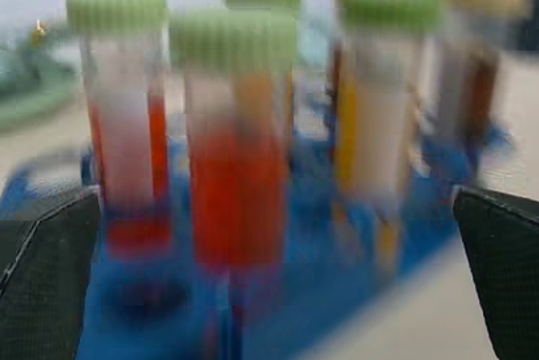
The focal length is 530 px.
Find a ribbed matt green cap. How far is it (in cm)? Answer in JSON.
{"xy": [392, 9], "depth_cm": 17.8}
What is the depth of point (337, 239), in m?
0.215
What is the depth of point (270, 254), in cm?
17.5
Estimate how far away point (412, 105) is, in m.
0.196
